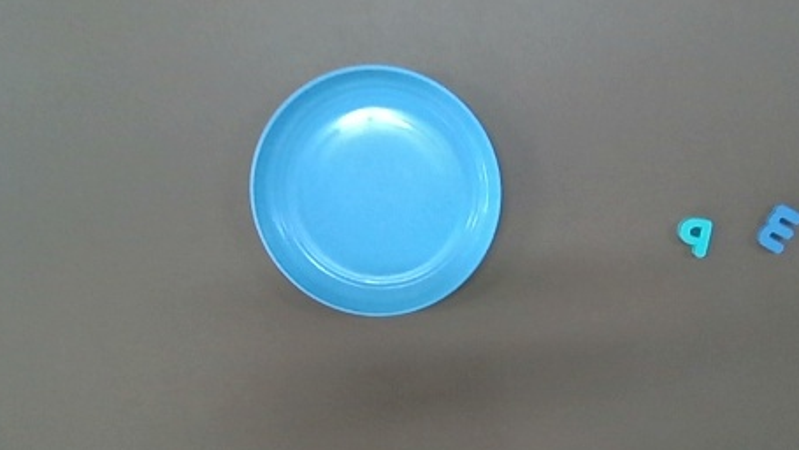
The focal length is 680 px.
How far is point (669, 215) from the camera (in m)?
0.558
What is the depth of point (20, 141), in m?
0.556
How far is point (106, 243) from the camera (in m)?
0.572
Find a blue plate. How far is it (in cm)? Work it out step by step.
Location: (373, 169)
Opposite edges: (375, 65), (375, 315)
Span in the image = 315 - 65 = 250 px
True span ≈ 19.7 cm
Depth = focal length * true span / span in the image = 680 * 19.7 / 250 = 53.6 cm
